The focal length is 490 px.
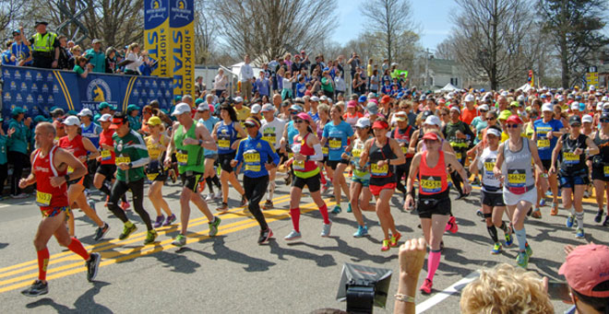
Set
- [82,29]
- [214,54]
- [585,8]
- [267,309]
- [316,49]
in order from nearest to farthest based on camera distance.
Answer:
[267,309] → [82,29] → [316,49] → [585,8] → [214,54]

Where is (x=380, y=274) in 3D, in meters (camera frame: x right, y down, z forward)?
(0.36, 0.56, 2.32)

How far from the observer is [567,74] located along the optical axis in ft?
141

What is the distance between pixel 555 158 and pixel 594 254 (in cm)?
719

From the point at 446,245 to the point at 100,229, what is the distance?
5.55m

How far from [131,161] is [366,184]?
12.3 feet

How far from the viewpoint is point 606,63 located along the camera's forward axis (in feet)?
158

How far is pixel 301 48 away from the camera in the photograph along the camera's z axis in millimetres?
33250

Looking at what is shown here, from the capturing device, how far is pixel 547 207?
10.2 metres

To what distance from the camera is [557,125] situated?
9.49 metres

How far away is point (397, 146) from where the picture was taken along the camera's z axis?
7219 millimetres

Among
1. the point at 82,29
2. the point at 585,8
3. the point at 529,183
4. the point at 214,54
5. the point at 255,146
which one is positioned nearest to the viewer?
the point at 529,183

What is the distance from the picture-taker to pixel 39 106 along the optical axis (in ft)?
42.7

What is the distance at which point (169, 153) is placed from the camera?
327 inches

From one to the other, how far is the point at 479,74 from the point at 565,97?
17.0 metres

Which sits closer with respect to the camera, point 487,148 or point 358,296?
point 358,296

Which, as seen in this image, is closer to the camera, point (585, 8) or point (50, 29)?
point (50, 29)

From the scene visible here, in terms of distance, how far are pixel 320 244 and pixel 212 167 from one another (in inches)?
116

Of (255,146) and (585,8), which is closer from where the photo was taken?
(255,146)

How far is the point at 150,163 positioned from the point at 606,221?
319 inches

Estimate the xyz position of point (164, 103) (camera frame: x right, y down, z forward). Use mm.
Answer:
(-4826, -1847, 16891)

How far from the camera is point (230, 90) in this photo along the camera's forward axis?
2519 cm

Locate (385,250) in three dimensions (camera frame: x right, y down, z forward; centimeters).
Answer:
(119, 138, 719)
